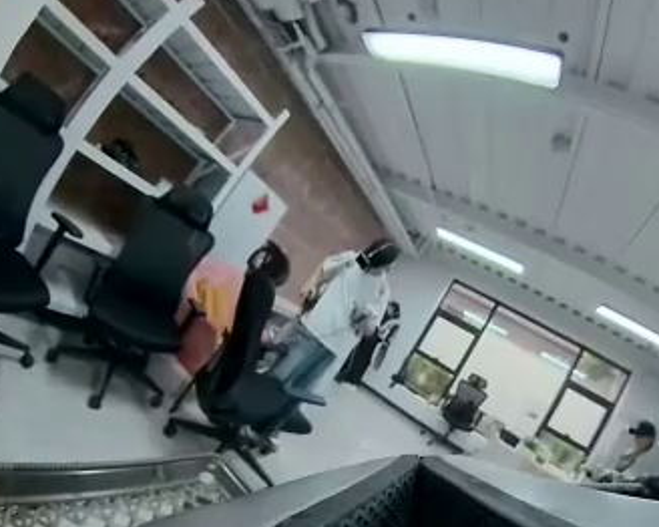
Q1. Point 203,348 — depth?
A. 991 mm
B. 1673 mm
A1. B

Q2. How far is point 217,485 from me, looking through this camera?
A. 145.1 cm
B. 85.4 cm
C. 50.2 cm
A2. C

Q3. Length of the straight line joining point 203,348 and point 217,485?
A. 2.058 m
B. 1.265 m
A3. B

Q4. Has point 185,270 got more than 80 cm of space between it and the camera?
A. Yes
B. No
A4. A

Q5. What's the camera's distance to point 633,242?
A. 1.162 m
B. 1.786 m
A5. B

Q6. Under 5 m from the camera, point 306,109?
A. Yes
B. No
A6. A

